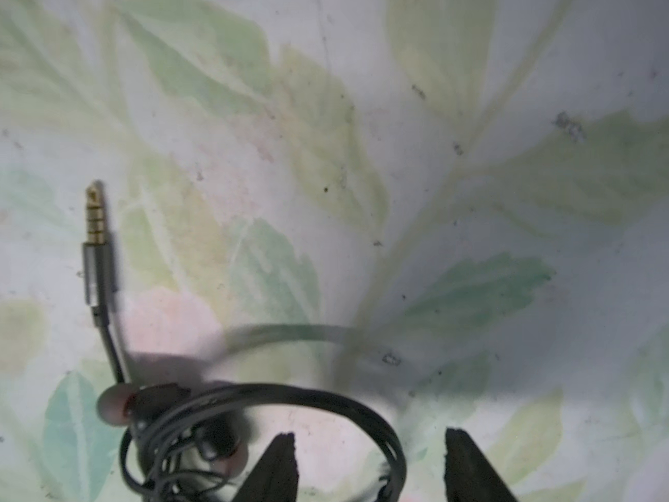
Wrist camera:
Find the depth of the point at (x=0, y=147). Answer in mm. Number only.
95
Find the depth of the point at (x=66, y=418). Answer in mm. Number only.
121
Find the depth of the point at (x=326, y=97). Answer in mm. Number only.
86
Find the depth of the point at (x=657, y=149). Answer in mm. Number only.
83
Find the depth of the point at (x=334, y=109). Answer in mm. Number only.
86
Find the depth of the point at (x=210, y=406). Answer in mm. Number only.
104
